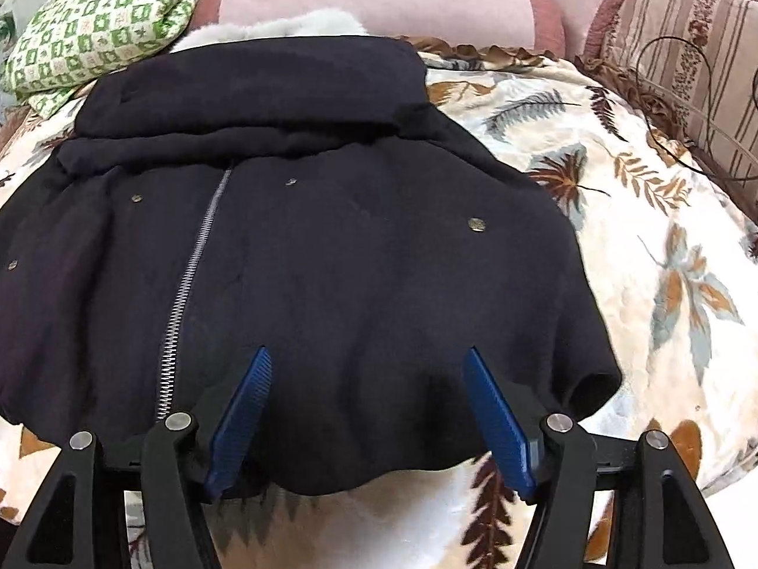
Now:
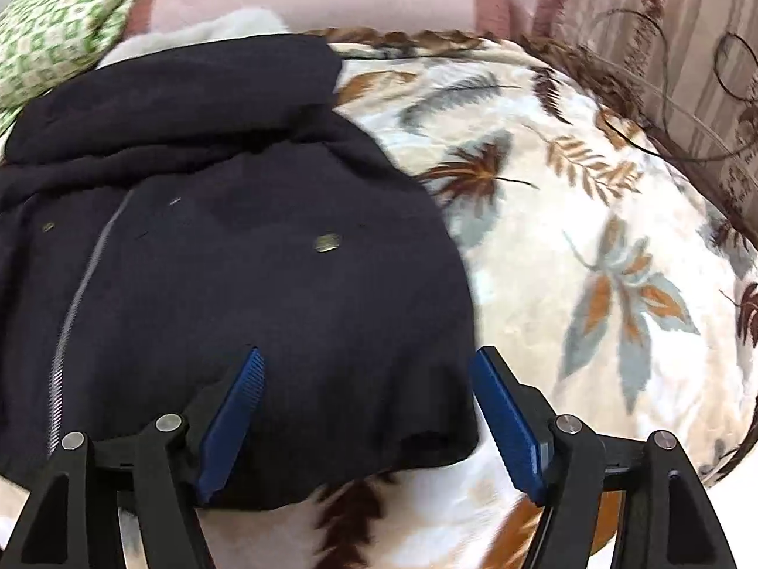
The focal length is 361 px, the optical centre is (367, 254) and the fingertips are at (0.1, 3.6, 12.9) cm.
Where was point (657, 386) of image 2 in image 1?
[717, 365]
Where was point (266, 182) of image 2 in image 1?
[386, 172]
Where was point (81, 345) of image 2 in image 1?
[197, 318]
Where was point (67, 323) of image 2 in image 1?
[181, 296]
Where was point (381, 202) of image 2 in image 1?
[515, 196]
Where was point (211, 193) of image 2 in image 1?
[328, 177]
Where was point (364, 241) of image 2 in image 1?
[512, 226]
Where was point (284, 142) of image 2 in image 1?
[393, 137]
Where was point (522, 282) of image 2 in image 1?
[612, 274]
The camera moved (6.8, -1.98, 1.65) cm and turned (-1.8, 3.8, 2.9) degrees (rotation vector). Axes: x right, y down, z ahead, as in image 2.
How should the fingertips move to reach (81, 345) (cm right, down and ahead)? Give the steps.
Match in image 1: (197, 318)
Lens distortion: too large to triangulate
Estimated depth ≈ 15.9 cm
Right of the camera ≈ -17.0 cm
Down from the camera ≈ 5.4 cm
From the fingertips = (right, down, depth) - fingertips = (-17.0, 5.4, 15.9) - (0.1, 3.6, 12.9) = (-17.1, 1.8, 3.0) cm
Would closing now pinch that exact spot? no
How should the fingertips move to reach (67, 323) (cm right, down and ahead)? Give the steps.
Match in image 1: (181, 296)
Lens distortion: too large to triangulate
Estimated depth ≈ 16.8 cm
Right of the camera ≈ -19.1 cm
Down from the camera ≈ 4.4 cm
From the fingertips = (right, down, depth) - fingertips = (-19.1, 4.4, 16.8) - (0.1, 3.6, 12.9) = (-19.2, 0.8, 3.9) cm
Would closing now pinch that exact spot? no
